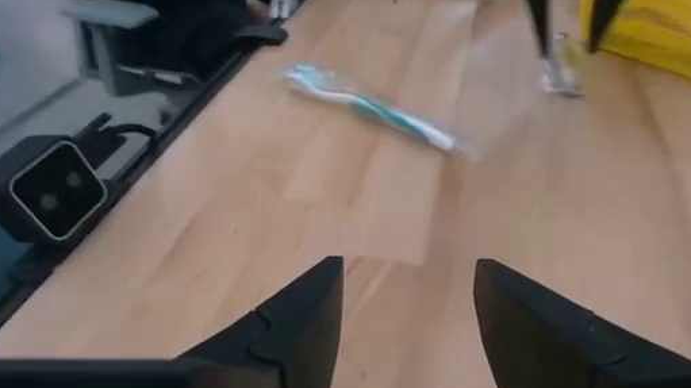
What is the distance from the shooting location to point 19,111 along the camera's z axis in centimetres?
196.8

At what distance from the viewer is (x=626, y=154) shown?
0.26 meters

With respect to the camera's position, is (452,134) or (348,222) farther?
(452,134)

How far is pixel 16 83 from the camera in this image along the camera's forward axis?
1945mm

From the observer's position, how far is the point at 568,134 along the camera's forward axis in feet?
0.93

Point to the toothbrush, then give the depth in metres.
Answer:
(373,106), 0.314 metres

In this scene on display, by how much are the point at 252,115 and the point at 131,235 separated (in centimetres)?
12.7

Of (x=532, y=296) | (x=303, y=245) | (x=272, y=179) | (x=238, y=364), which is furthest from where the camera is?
(x=272, y=179)

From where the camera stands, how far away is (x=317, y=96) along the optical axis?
0.34 metres

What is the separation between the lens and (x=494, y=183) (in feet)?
0.85

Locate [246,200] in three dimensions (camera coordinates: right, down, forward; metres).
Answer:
(-0.059, 0.004, 0.271)

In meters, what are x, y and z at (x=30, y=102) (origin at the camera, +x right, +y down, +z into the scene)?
(-1.369, -0.401, 2.007)

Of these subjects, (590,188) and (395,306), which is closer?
(395,306)

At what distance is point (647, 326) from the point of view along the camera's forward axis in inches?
7.15

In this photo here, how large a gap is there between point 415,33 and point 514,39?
92 mm

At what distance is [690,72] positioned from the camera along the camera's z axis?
1.023 ft

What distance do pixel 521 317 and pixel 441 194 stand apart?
0.18 metres

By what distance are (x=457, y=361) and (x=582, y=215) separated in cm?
11.3
